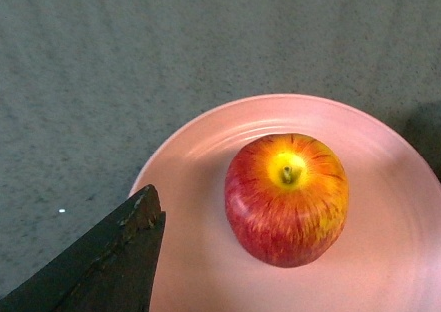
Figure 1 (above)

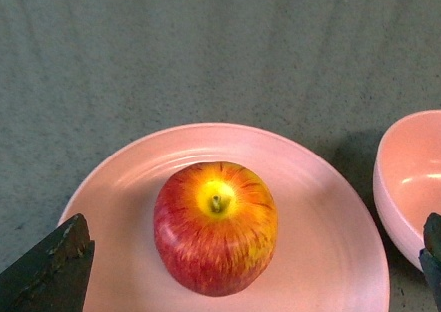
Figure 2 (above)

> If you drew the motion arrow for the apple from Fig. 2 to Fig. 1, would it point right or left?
right
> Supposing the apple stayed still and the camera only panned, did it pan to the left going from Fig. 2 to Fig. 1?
yes
